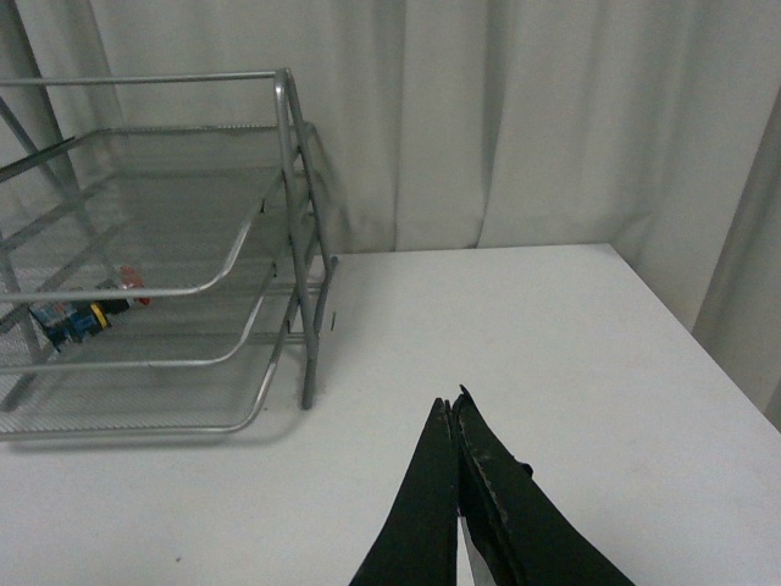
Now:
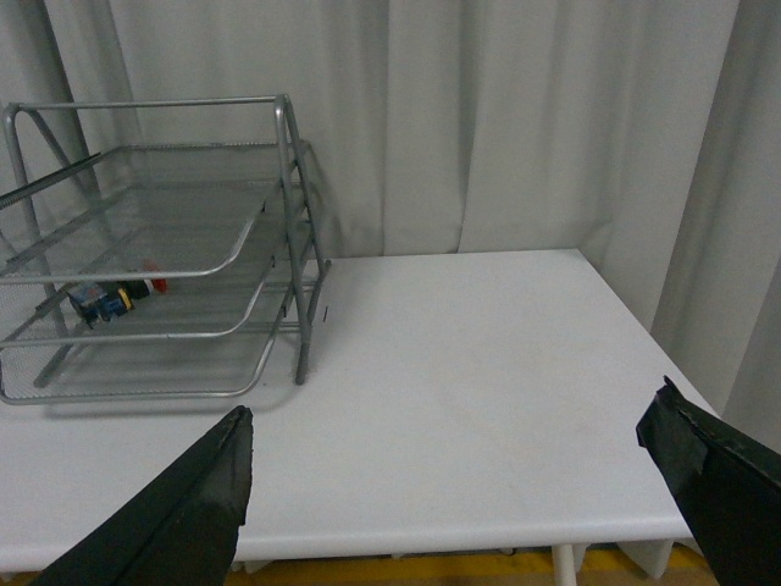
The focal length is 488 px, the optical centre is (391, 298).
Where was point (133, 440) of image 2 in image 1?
[113, 480]
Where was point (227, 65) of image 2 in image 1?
[219, 34]
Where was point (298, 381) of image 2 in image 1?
[304, 405]
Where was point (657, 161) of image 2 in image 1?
[710, 148]
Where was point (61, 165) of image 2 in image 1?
[27, 152]
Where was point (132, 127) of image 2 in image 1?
[111, 108]
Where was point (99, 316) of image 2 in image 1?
[68, 337]
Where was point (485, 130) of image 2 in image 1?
[514, 111]
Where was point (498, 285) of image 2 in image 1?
[526, 286]
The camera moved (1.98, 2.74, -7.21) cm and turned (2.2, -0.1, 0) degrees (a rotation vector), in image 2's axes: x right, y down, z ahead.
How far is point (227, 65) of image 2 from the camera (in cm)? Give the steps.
In image 1: (219, 34)
Lens distortion: small
With the camera's turn undone = (219, 34) rotated by (-2.2, 0.1, 0) degrees = (223, 58)
Parallax in y = 58 - 65 = -7 px, too small to triangulate
Depth ~ 58.7 cm
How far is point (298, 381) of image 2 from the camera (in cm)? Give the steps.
In image 1: (304, 405)
Lens distortion: small
With the camera's turn undone = (304, 405) rotated by (-2.2, 0.1, 0) degrees = (304, 425)
Parallax in y = 425 - 381 = 44 px
Pixels from centre = 425 - 298 = 127 px
Depth = (focal length * move down - pixels from centre * move ahead) / parallax = (488 * 2.74 - 127 * (-7.21)) / 44 = (1337.12 - (-915.67)) / 44 = 2252.79 / 44 = 51.2 cm
